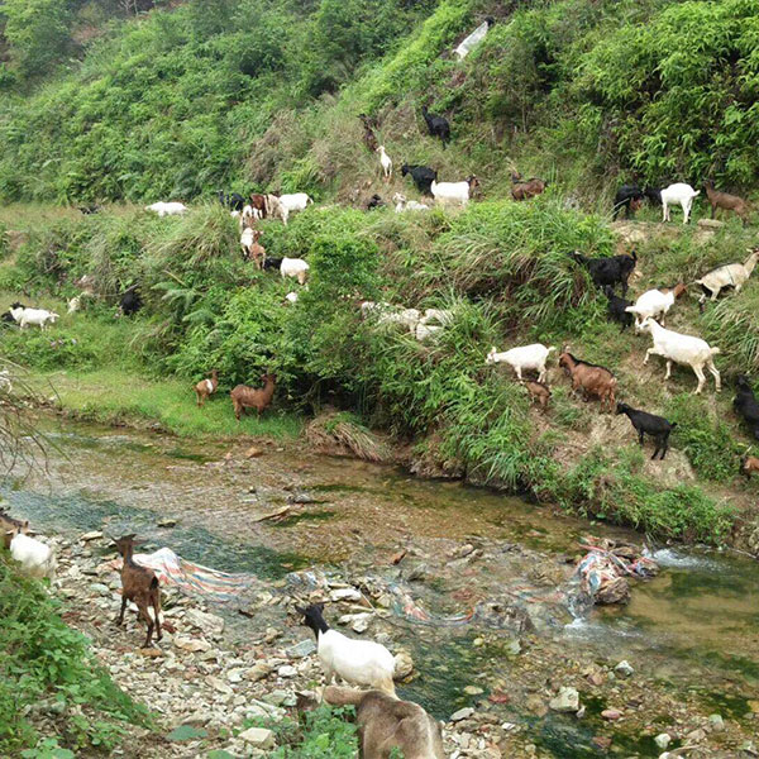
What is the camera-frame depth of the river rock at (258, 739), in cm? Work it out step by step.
Edge pixels: (238, 736), (275, 739)
Actual size parallel to the image plane ≈ 27.0 cm
Apparent size = sqrt((275 - 238)^2 + (739 - 736)^2) = 37 px
Focal length ≈ 800 px
Distance = focal length * actual size / apparent size = 800 * 27.0 / 37 = 583.8 cm
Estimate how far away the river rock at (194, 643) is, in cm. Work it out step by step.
Edge pixels: (173, 641), (209, 648)
Actual size parallel to the image plane ≈ 37.2 cm
Apparent size = sqrt((209 - 173)^2 + (648 - 641)^2) = 37 px
Distance = focal length * actual size / apparent size = 800 * 37.2 / 37 = 804.3 cm
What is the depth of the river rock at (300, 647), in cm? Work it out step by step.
Edge pixels: (286, 656), (315, 643)
Actual size parallel to the image plane ≈ 31.9 cm
Apparent size = sqrt((315 - 286)^2 + (656 - 643)^2) = 32 px
Distance = focal length * actual size / apparent size = 800 * 31.9 / 32 = 797.5 cm
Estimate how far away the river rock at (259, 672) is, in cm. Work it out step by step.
Edge pixels: (247, 680), (270, 664)
Actual size parallel to the image plane ≈ 25.6 cm
Apparent size = sqrt((270 - 247)^2 + (680 - 664)^2) = 28 px
Distance = focal length * actual size / apparent size = 800 * 25.6 / 28 = 731.4 cm
